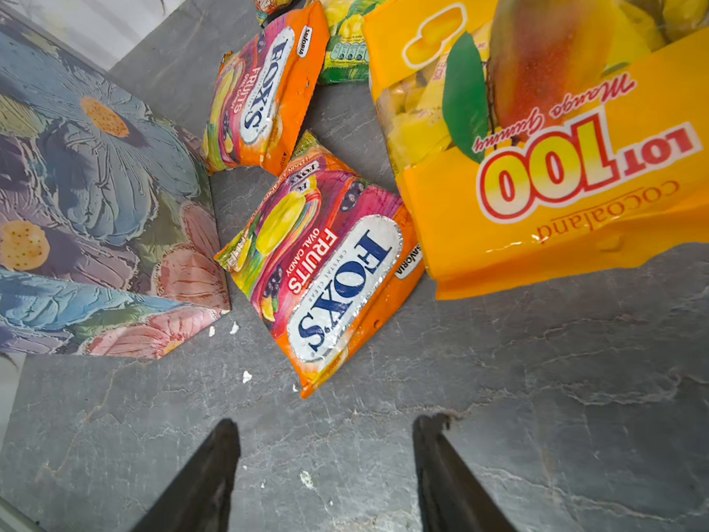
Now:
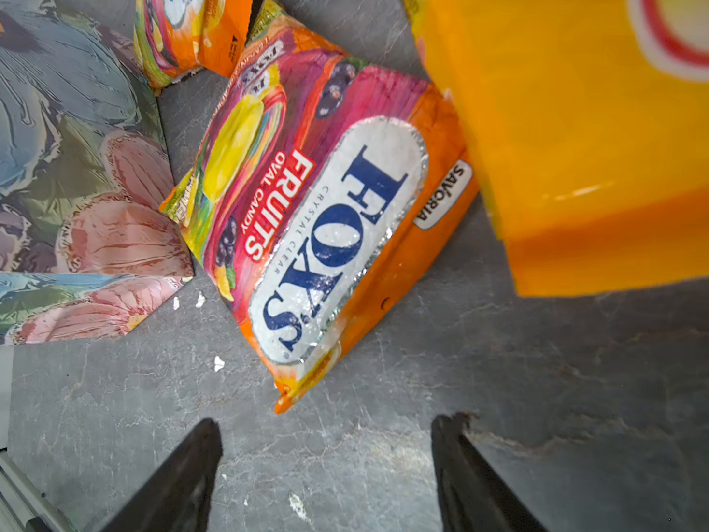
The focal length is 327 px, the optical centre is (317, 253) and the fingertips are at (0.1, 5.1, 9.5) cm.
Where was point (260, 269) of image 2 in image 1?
[298, 298]
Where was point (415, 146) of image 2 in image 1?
[396, 233]
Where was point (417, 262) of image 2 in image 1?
[396, 299]
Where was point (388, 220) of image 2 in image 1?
[380, 272]
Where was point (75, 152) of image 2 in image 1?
[165, 214]
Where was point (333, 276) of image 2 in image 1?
[346, 303]
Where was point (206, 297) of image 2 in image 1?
[240, 326]
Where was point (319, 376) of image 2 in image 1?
[332, 371]
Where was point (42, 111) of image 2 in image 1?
[149, 186]
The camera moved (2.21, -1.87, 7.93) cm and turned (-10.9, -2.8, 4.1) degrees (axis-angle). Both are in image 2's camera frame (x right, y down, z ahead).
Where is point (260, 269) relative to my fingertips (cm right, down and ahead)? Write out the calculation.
Same point in image 1: (298, 298)
Lens distortion: small
With the camera's turn undone = (298, 298) rotated by (10.9, 2.8, -4.1) degrees = (315, 236)
Shift in x = 315 − 260 = 55 px
Pixels from centre = 315 − 317 = -2 px
Depth = (focal length × move right − pixels from centre × move ahead) ÷ shift = (327 × 2.21 − (-2) × 7.93) ÷ 55 = (722.67 − (-15.86)) ÷ 55 = 738.53 ÷ 55 = 13.4 cm
Right of the camera = (x − centre x) × depth ÷ focal length = (260 − 317) × 13.4 ÷ 327 = -2.3 cm
Down from the camera = (y − centre y) × depth ÷ focal length = (269 − 253) × 13.4 ÷ 327 = 0.7 cm
From the fingertips = (right, down, depth) − fingertips = (-2.3, 0.7, 13.4) − (0.1, 5.1, 9.5) = (-2.4, -4.4, 3.9) cm
Between the fingers? no
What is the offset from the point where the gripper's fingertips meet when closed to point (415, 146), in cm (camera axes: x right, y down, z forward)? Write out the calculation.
Same point in image 1: (396, 233)
Lens distortion: small, but non-square pixels can throw off triangulation
Estimated depth ≈ 10.4 cm
Right of the camera ≈ 3.1 cm
Down from the camera ≈ -3.2 cm
From the fingertips = (right, down, depth) − fingertips = (3.1, -3.2, 10.4) − (0.1, 5.1, 9.5) = (3.0, -8.3, 0.9) cm
Between the fingers? no
